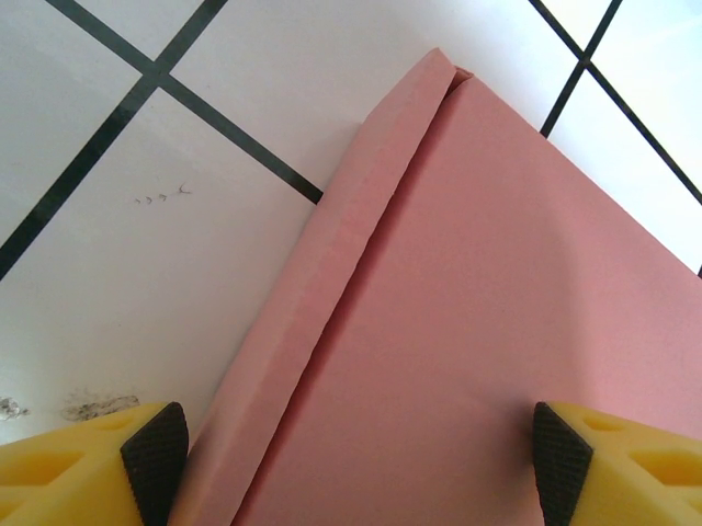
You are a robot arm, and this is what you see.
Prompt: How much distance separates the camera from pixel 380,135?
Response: Maybe 0.092m.

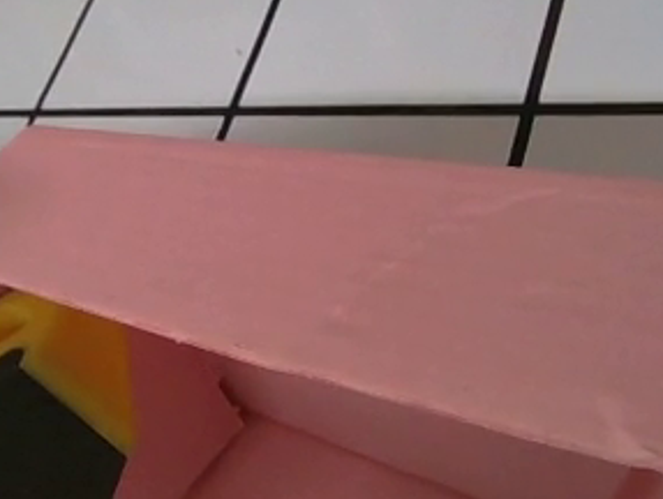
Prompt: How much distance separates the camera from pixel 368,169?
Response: Maybe 0.134m.

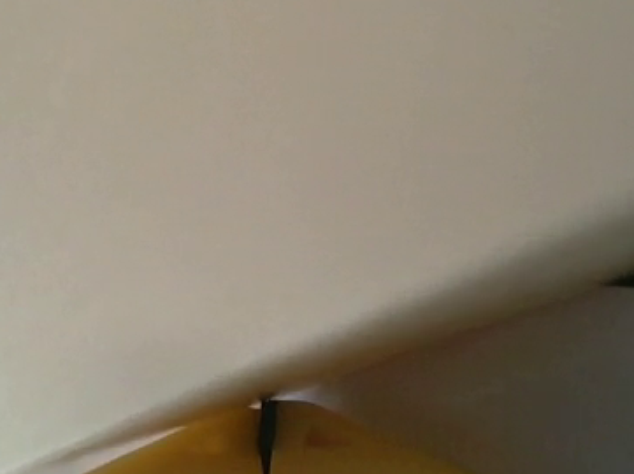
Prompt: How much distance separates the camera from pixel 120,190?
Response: Maybe 0.068m.

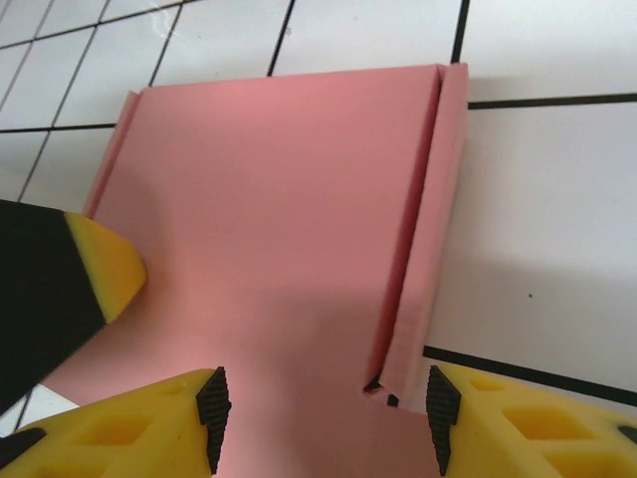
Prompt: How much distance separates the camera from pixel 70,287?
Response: Maybe 0.110m.

